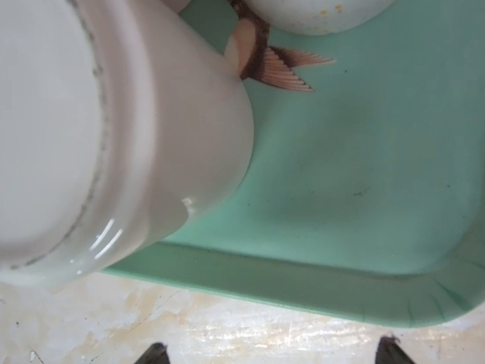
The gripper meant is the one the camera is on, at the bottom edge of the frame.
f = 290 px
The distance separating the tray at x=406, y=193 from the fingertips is 8.4cm.
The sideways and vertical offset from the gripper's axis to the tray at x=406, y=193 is 5.8cm right and 3.0cm up.
